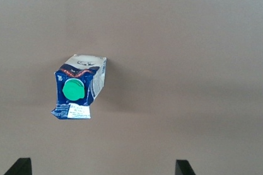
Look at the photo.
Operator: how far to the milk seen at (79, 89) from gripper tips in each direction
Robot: 5.1 cm to the left, 1.8 cm up and 20.9 cm forward from the fingertips.
